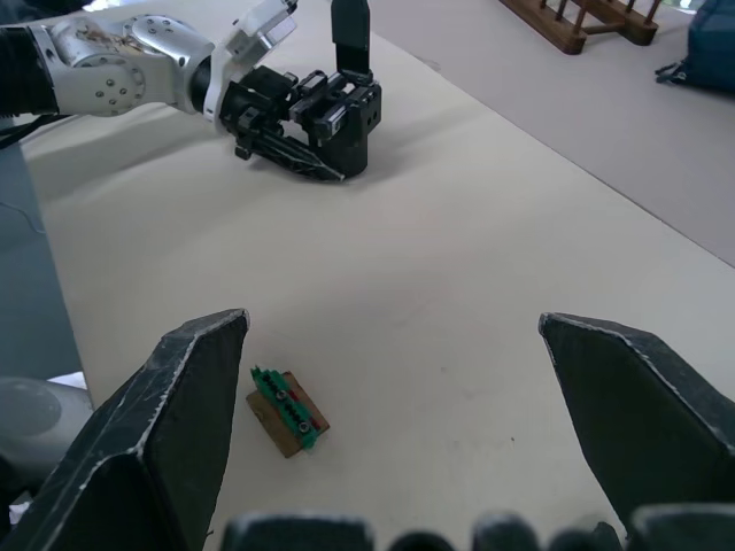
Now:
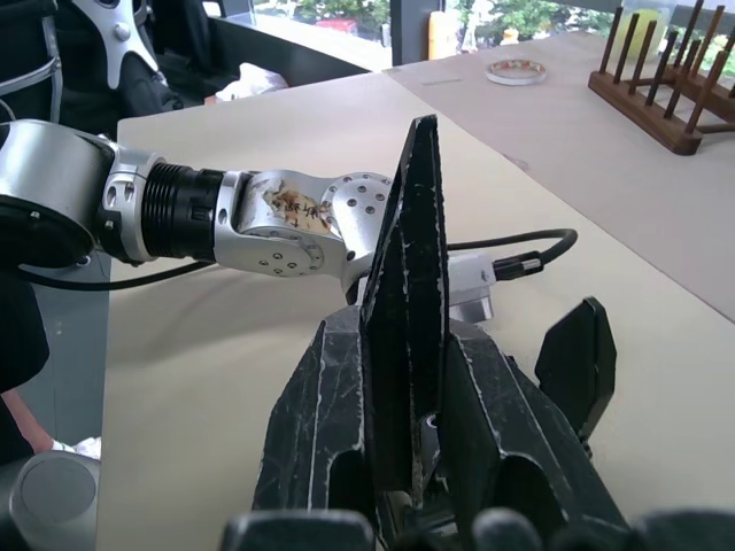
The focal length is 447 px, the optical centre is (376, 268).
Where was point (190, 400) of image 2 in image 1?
[143, 287]
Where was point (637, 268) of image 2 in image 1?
[534, 148]
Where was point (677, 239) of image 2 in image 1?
[565, 124]
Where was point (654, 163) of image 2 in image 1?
[547, 62]
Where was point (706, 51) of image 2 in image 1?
out of view
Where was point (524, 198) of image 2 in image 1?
[436, 94]
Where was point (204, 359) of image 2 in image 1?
[151, 252]
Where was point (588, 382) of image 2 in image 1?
moved
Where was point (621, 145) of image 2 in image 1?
[520, 46]
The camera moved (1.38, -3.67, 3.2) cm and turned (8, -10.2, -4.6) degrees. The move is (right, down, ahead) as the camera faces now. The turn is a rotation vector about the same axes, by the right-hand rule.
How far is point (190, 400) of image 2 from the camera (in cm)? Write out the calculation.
Same point in image 1: (143, 287)
Lens distortion: small
Without the rotation = (143, 287) rotated by (-8, 10.2, 4.6) degrees = (231, 332)
Parallax in y = 332 - 400 = -68 px
Pixels from centre = 332 - 268 = 64 px
Depth = (focal length × move down - pixels from centre × move ahead) / parallax = (447 × (-3.67) - 64 × 3.2) / (-68) = (-1640.49 - 204.8) / (-68) = -1845.29 / (-68) = 27.1 cm
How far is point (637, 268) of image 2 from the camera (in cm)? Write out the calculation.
Same point in image 1: (534, 148)
Lens distortion: small
Without the rotation = (534, 148) rotated by (-8, 10.2, 4.6) degrees = (632, 223)
Parallax in y = 223 - 268 = -45 px
Pixels from centre = 223 - 268 = -45 px
Depth = (focal length × move down - pixels from centre × move ahead) / parallax = (447 × (-3.67) - (-45) × 3.2) / (-45) = (-1640.49 - (-144)) / (-45) = -1496.49 / (-45) = 33.3 cm
